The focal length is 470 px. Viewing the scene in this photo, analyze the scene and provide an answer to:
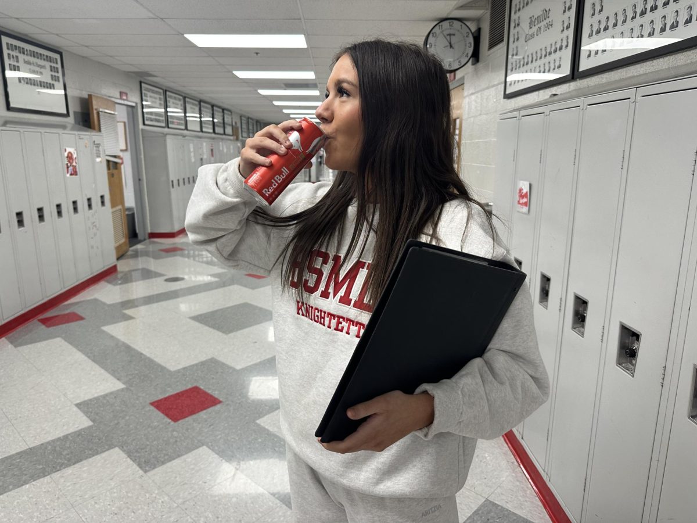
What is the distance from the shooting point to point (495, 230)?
0.85 meters

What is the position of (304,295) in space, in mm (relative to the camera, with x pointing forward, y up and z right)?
(955, -69, -89)

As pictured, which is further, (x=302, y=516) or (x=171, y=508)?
(x=171, y=508)

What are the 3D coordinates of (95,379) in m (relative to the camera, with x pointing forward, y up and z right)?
(3.02, -0.76, -1.62)

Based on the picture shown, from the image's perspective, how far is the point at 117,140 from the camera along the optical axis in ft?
21.4

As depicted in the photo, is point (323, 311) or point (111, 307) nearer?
point (323, 311)

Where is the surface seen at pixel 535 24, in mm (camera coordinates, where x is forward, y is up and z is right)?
(2506, 1260, 992)

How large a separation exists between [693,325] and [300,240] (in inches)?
38.5

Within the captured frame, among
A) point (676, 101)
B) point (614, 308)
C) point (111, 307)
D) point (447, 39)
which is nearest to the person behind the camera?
point (676, 101)

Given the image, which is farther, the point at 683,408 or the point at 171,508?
the point at 171,508

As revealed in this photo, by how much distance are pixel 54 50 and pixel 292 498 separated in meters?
5.76

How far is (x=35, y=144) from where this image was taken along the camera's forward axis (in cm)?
417

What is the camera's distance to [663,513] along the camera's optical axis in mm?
1262

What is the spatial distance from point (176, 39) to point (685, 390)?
16.3 ft

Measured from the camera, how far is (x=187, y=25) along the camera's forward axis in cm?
416

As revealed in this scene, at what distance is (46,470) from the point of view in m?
2.14

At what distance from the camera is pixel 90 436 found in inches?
94.9

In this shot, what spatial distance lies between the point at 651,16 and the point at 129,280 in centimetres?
532

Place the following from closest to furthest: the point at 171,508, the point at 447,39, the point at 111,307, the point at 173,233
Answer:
the point at 171,508 → the point at 447,39 → the point at 111,307 → the point at 173,233

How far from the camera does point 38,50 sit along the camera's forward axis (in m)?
4.83

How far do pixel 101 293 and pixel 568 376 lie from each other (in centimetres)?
462

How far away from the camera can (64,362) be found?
3262 mm

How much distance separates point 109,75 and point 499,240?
7031mm
